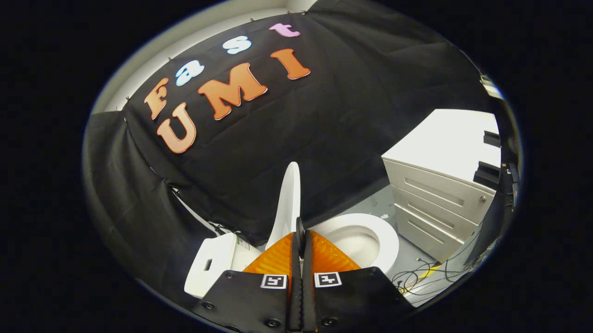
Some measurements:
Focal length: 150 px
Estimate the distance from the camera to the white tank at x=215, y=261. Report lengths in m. 0.353 m
